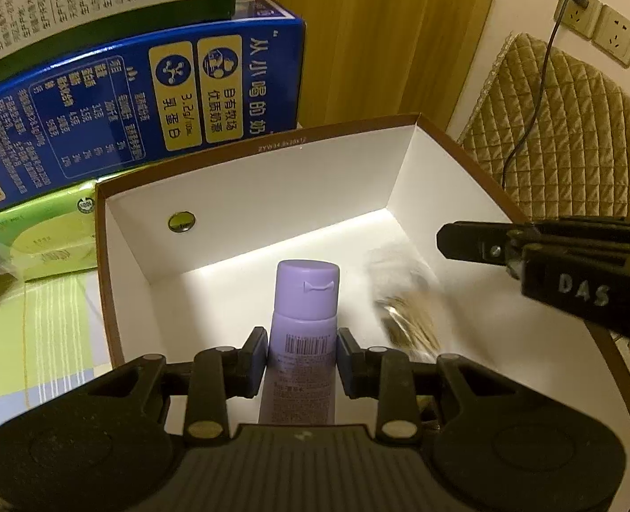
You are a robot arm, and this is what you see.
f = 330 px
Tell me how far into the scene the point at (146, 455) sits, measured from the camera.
Around 1.9 inches.
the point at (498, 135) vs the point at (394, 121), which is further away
The point at (498, 135).
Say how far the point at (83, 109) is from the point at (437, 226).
Around 11.2 inches.
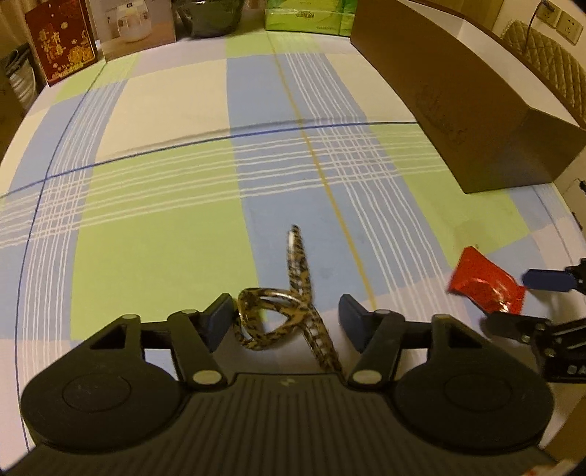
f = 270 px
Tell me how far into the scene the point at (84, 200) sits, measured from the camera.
Around 7.9 inches.
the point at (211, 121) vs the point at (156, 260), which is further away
The point at (211, 121).
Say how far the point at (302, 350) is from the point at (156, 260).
Around 4.6 inches.
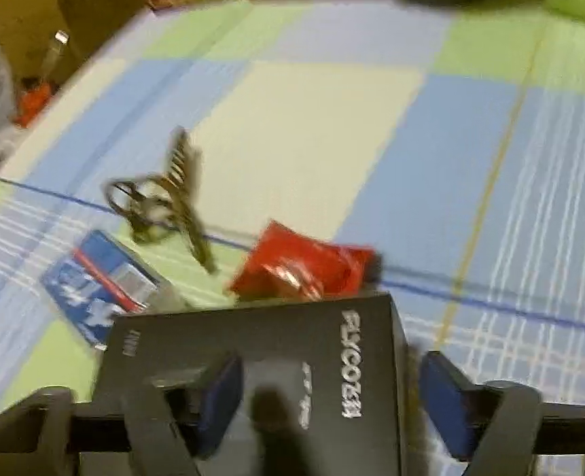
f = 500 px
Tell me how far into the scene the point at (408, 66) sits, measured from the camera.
Around 13.9 inches.
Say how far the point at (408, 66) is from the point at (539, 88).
Around 3.9 inches.
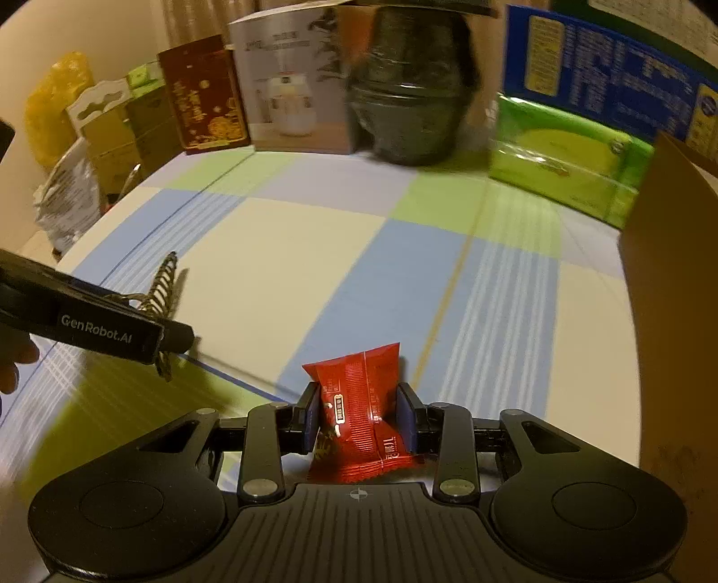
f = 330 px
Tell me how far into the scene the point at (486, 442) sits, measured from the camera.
Around 3.4 inches.
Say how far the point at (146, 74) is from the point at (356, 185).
Around 47.7 inches.
